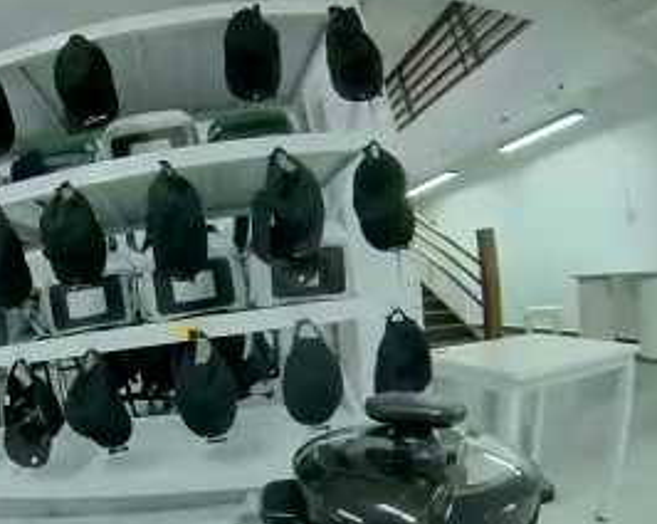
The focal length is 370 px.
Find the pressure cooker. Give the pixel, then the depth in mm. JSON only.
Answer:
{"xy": [428, 495], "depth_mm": 257}

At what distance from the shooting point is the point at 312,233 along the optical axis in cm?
91.5

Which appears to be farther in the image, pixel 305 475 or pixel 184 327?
pixel 184 327

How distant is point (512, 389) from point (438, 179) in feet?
16.239

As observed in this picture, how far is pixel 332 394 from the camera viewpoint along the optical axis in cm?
84.0

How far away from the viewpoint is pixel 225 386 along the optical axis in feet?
2.569

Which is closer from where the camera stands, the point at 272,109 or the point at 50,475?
the point at 50,475

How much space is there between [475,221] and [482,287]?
1.481m

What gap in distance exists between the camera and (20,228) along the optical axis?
920 mm

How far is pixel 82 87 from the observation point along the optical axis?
76.6 cm

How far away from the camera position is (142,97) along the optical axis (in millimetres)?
1245

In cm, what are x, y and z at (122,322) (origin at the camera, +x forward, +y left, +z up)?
(94.6, 57.7, -15.5)

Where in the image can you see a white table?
(537,371)

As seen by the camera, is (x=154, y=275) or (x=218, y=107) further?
(x=218, y=107)

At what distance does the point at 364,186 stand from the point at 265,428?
798mm

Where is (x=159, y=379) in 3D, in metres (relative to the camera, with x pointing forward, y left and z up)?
(2.816, 1.385, -0.968)

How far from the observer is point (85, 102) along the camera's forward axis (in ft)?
2.610

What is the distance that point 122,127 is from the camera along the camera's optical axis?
102.6 cm

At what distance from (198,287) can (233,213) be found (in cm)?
55.0
